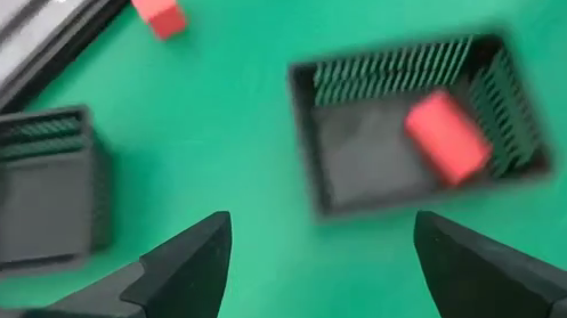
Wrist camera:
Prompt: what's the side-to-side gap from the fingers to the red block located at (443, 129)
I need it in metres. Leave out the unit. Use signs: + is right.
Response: +0.099

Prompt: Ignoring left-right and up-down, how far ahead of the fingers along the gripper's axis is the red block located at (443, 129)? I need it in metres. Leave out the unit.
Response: 0.172

